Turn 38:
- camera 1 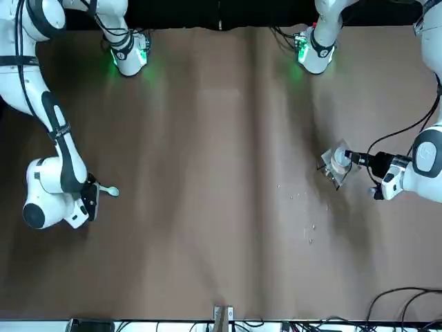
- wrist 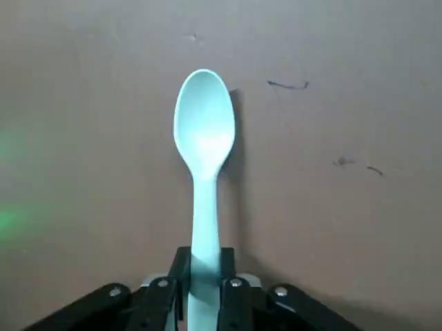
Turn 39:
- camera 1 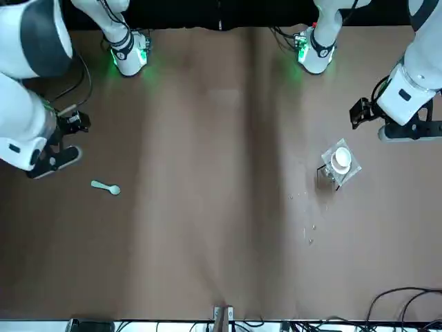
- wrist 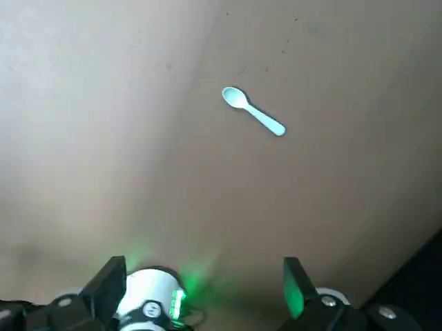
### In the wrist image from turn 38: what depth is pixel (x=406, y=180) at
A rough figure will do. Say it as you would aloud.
twelve centimetres

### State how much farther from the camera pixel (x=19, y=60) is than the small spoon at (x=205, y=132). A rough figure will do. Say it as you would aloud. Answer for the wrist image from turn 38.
nine centimetres

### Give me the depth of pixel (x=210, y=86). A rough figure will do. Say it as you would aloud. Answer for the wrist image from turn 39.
fifty-one centimetres

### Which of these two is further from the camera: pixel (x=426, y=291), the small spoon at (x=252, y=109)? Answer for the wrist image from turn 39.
pixel (x=426, y=291)

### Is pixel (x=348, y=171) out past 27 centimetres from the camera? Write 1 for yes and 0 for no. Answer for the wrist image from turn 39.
1

